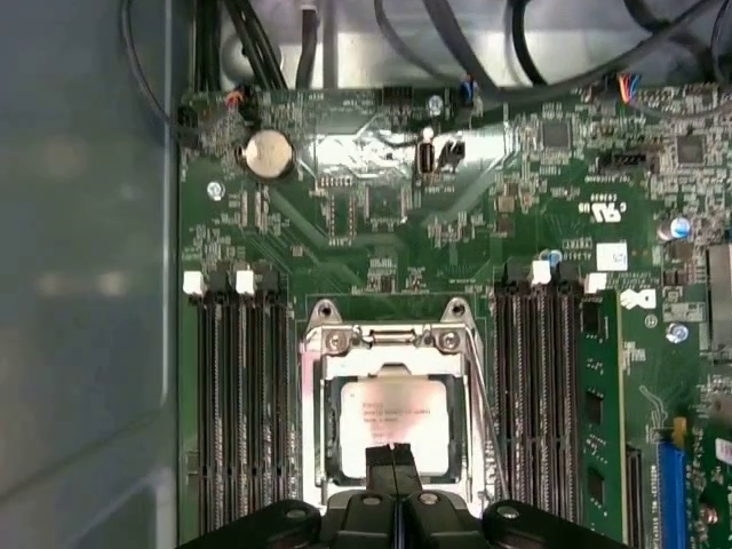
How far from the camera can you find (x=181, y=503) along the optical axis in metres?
0.19

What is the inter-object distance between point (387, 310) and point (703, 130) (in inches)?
6.19

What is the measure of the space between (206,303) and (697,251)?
20.8cm

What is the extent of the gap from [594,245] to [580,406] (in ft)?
0.22

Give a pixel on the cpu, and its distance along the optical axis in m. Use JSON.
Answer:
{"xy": [395, 418], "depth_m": 0.181}

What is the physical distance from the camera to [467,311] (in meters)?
0.19

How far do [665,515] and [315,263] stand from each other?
0.18 meters

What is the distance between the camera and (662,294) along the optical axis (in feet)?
0.63

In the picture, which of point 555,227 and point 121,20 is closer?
point 121,20

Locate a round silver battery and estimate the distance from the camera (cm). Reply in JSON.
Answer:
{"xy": [269, 152], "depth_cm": 18.9}

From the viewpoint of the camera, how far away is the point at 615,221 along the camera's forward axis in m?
0.19

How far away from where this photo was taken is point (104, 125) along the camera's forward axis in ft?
0.47

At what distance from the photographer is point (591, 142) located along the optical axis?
19.4 cm

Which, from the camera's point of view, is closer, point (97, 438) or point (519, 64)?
point (97, 438)

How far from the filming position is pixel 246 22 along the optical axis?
0.21 meters

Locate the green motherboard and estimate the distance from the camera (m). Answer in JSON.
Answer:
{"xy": [458, 229], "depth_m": 0.193}

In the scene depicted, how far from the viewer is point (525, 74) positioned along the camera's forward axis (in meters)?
0.21

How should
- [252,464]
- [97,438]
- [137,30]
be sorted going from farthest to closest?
1. [252,464]
2. [137,30]
3. [97,438]

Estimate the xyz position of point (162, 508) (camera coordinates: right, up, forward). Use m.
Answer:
(-0.082, -0.094, 0.185)

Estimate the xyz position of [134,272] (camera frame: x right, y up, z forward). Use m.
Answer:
(-0.082, 0.002, 0.161)
